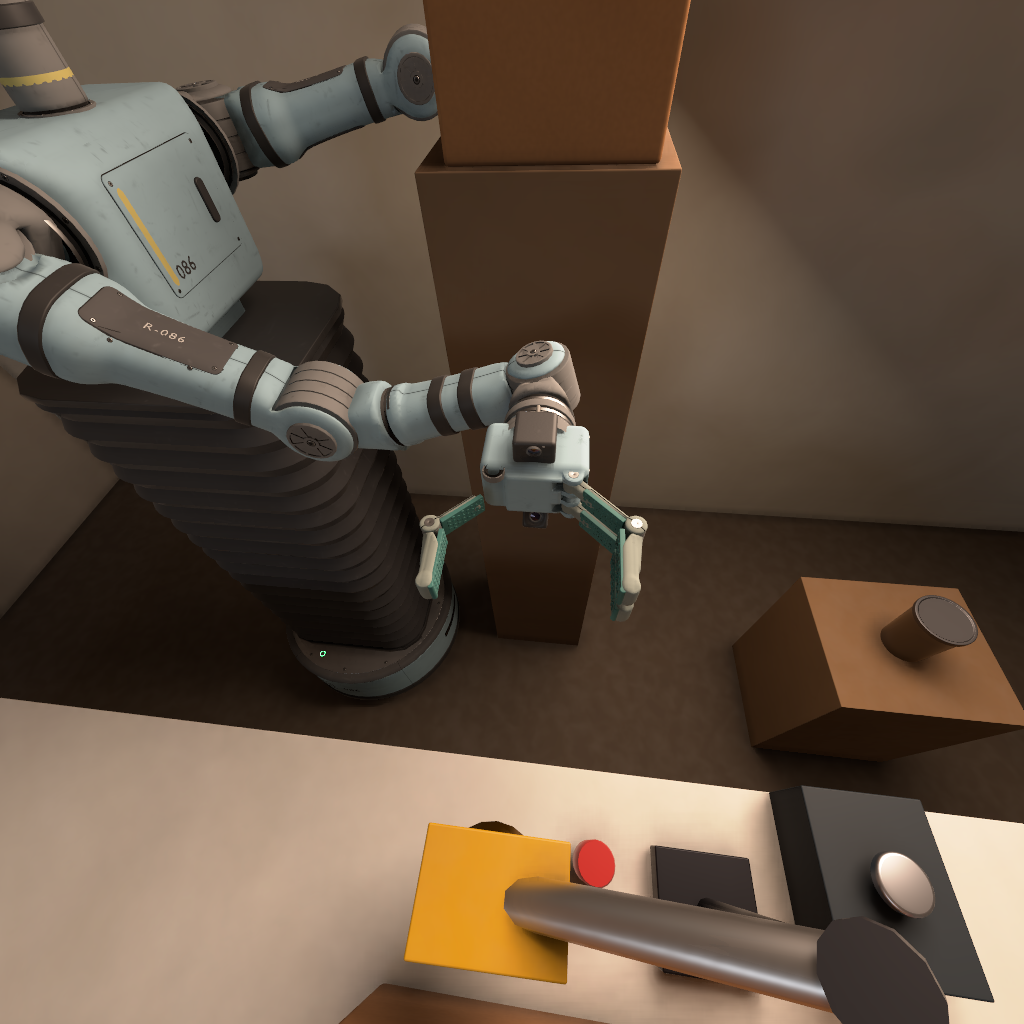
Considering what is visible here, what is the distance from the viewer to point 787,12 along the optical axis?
0.726m

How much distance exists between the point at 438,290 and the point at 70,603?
1.997 metres

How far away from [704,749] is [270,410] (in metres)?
1.395

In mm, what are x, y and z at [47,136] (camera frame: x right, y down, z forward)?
(-425, -344, 403)

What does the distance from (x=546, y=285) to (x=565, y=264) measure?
0.107 feet

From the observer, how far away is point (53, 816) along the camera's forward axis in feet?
1.985

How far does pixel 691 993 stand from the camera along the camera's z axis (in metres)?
0.481

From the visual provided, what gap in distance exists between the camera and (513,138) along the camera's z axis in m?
0.432

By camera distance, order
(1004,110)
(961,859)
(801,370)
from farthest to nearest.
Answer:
1. (801,370)
2. (1004,110)
3. (961,859)

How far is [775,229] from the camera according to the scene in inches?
38.25

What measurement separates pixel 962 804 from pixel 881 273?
137.9 cm

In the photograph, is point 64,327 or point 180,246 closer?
point 64,327

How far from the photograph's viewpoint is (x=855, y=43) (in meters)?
0.745

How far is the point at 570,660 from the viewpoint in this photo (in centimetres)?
143.9

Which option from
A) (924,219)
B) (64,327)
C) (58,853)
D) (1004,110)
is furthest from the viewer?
(924,219)

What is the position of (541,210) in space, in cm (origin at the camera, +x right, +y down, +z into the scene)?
(3.2, -32.2, 47.0)

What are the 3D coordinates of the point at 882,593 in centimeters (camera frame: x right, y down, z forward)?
(87.2, 19.2, 103.6)

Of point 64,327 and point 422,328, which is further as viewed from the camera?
point 422,328

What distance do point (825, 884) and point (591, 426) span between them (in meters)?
0.614

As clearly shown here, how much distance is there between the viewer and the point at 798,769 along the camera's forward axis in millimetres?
1231

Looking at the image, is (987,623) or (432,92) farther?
(987,623)

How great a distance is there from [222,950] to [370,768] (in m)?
0.232

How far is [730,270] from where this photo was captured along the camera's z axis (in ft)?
3.439
